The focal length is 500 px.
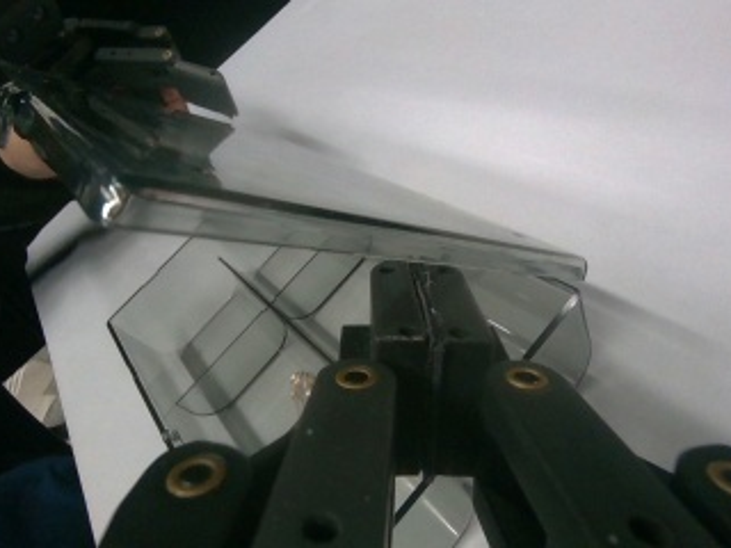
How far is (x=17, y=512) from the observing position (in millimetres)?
266

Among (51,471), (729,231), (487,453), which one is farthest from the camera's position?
(51,471)

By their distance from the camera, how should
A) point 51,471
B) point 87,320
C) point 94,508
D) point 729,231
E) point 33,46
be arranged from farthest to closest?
point 87,320, point 51,471, point 33,46, point 94,508, point 729,231

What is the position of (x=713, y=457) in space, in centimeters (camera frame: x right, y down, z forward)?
(4.1, 2.2, 5.9)

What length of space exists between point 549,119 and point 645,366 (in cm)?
13.7

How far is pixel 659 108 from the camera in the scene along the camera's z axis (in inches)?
8.63

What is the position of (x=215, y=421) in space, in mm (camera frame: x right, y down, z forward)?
(-69, 68, 228)

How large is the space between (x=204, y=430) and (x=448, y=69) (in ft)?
0.832

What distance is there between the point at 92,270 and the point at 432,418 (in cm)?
37.9

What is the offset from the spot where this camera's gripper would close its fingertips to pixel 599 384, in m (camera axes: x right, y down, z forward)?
(0.069, 0.030, 0.052)

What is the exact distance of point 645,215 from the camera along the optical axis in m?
0.192

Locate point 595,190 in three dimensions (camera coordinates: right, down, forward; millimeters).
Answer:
(97, -35, 210)

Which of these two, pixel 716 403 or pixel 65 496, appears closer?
pixel 716 403

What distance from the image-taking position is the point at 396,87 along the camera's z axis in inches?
13.08

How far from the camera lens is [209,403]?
0.226 metres

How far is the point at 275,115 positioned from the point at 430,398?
1.168 ft

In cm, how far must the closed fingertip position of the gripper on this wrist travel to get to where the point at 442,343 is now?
3.6

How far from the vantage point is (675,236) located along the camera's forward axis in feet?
0.597

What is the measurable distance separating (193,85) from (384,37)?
174mm

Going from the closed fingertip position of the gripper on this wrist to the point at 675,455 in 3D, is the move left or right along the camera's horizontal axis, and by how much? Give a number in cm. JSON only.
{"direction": "right", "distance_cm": 8.1}

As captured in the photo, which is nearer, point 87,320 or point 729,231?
point 729,231

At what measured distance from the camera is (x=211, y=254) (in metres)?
0.261

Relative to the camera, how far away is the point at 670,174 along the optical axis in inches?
7.77

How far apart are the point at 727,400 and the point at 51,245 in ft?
1.673

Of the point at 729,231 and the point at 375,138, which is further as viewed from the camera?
the point at 375,138

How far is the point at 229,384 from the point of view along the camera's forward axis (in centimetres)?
22.9

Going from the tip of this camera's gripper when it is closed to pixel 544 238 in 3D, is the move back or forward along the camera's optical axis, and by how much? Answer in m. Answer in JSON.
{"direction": "forward", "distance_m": 0.095}
